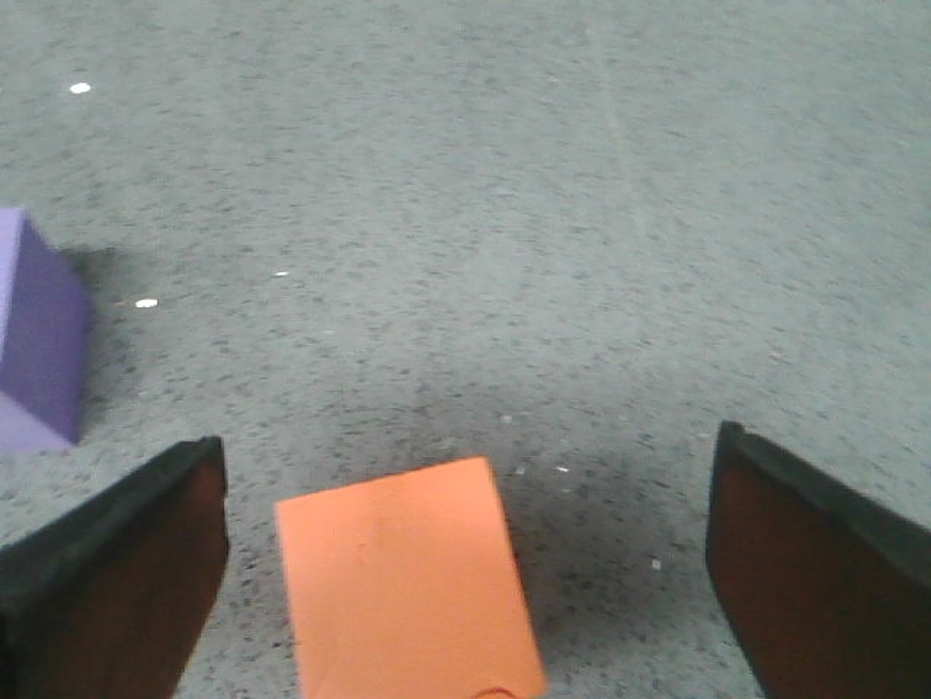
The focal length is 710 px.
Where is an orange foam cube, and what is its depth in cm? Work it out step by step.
Position in the image: (405, 580)
Edge pixels: (293, 625), (518, 573)
Size in the image = √((518 − 293)² + (625 − 573)²) = 231 px
Actual size ≈ 5.8 cm
Distance from the camera = focal length × actual size ÷ size in the image = 710 × 5.8 ÷ 231 = 17.8 cm
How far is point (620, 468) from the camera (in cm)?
26.7
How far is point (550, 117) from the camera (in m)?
0.34
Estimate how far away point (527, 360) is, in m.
0.28
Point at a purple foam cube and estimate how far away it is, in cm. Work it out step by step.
Position in the image: (38, 351)
Edge pixels: (46, 243), (46, 449)
Size in the image = 449 − 243 = 206 px
Actual size ≈ 6.8 cm
Distance from the camera = focal length × actual size ÷ size in the image = 710 × 6.8 ÷ 206 = 23.4 cm
